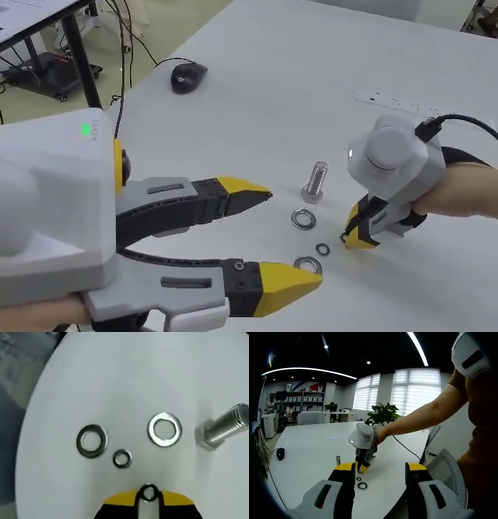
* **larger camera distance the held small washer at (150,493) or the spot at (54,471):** the spot at (54,471)
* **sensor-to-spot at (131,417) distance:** 14.2 centimetres
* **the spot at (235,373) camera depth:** 14.3 centimetres
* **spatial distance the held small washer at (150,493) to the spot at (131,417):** 7.9 centimetres
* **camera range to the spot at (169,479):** 11.8 centimetres
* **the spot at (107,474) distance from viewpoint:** 12.8 centimetres
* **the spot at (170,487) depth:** 11.5 centimetres
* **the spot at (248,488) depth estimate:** 9.6 centimetres
